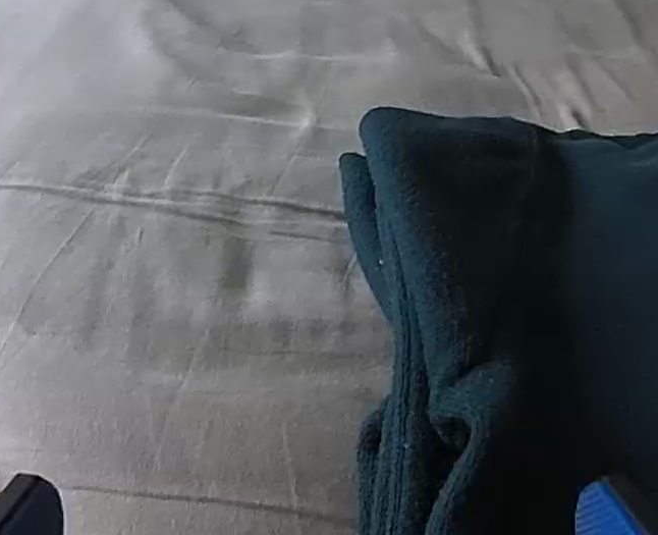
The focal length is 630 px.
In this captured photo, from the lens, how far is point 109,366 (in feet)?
0.71

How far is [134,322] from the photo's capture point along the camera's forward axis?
0.754 feet

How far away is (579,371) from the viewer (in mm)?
202

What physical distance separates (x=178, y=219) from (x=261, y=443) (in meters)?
0.12

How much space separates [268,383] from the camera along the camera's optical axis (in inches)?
8.35

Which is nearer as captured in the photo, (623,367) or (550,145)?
(623,367)

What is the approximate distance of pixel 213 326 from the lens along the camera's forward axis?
0.23 meters

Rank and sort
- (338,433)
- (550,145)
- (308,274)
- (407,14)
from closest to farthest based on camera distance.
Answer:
(338,433) → (308,274) → (550,145) → (407,14)

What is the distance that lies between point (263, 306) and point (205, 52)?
21.5 centimetres

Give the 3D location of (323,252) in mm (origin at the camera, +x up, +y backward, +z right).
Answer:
(6, -255, -2)

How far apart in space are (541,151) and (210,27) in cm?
24.5

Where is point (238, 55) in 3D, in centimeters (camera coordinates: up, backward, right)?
(13.3, -37.3, -5.6)

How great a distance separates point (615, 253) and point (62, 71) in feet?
1.12

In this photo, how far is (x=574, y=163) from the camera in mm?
281

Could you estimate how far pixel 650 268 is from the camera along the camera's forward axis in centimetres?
23.2

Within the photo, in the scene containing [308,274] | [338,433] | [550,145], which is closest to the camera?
[338,433]

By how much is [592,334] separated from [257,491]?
0.425 feet

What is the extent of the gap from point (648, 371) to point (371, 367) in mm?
102

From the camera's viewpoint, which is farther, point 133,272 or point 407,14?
point 407,14

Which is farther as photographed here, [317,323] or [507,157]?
[507,157]

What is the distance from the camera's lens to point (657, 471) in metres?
0.18

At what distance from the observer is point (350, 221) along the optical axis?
260 millimetres

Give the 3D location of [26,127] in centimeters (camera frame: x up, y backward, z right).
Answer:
(8.2, -32.4, -17.3)
